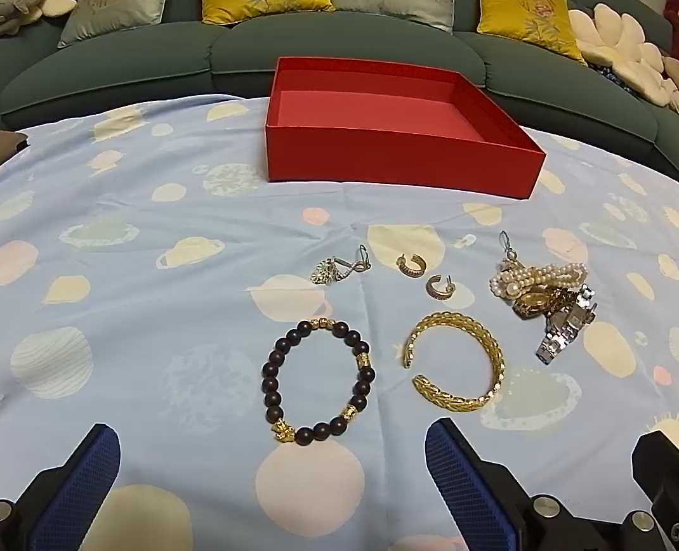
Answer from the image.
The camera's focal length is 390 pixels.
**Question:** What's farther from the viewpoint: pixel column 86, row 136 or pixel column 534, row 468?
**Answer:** pixel column 86, row 136

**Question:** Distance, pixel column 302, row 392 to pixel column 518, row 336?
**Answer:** about 13.5 cm

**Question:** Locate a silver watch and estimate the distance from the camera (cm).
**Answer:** column 572, row 321, 22.4 cm

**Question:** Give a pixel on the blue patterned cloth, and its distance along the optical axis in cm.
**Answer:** column 82, row 286, 21.7 cm

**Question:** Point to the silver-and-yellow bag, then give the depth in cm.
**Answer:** no silver-and-yellow bag in view

